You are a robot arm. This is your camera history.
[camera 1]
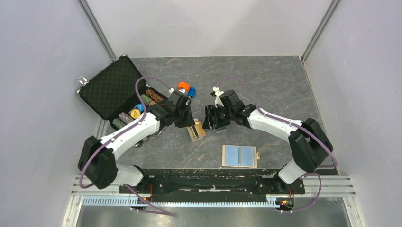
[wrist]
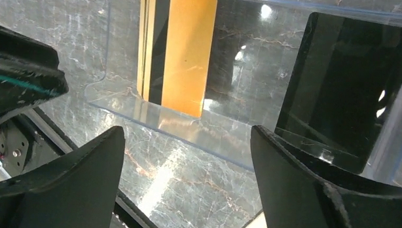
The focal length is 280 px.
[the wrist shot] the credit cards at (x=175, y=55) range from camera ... 20cm
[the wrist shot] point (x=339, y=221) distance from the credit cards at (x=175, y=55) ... 16cm
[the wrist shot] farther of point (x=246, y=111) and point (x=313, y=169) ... point (x=246, y=111)
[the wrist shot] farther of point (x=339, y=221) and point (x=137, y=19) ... point (x=137, y=19)
